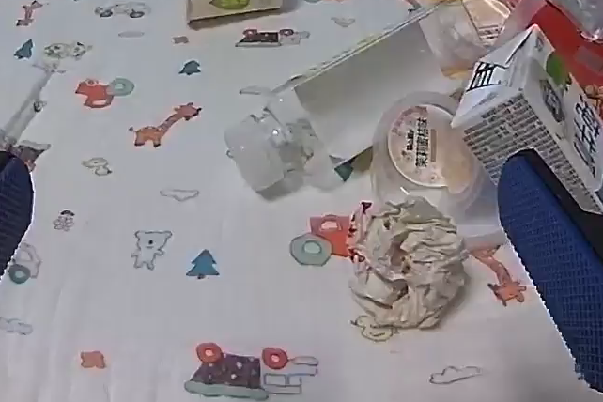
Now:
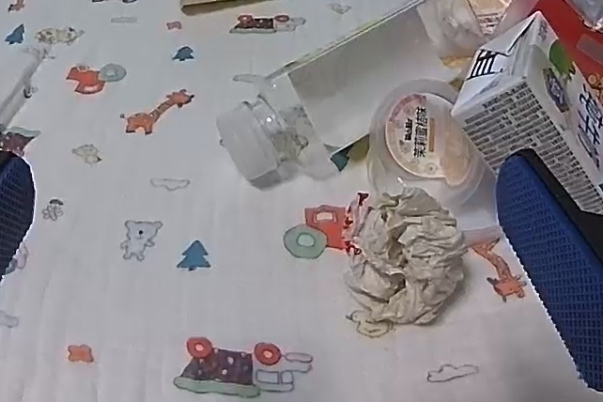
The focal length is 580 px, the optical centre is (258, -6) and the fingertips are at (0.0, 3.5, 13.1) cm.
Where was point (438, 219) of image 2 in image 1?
[440, 226]
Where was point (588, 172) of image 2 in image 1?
[584, 180]
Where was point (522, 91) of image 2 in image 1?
[519, 103]
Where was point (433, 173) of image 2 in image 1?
[434, 182]
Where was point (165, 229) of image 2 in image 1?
[174, 239]
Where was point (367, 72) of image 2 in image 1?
[370, 85]
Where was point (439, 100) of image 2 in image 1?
[439, 111]
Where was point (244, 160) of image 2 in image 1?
[251, 171]
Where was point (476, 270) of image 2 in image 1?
[477, 276]
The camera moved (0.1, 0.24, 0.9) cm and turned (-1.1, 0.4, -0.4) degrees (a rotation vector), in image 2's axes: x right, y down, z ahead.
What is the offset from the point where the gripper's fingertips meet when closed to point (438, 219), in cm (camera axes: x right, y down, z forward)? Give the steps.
Same point in image 1: (440, 226)
Lens distortion: too large to triangulate
Depth by eye ~ 22.5 cm
Right of the camera ~ 7.7 cm
Down from the camera ~ 9.6 cm
Offset = (right, down, depth) - fingertips = (7.7, 9.6, 22.5) - (0.0, 3.5, 13.1) = (7.7, 6.1, 9.4) cm
Is that point where the fingertips would close? no
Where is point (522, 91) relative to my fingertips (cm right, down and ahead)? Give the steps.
Same point in image 1: (519, 103)
Lens distortion: too large to triangulate
Depth by eye ~ 21.3 cm
Right of the camera ~ 10.6 cm
Down from the camera ~ 3.9 cm
Offset = (right, down, depth) - fingertips = (10.6, 3.9, 21.3) - (0.0, 3.5, 13.1) = (10.6, 0.4, 8.2) cm
Is that point where the fingertips would close? no
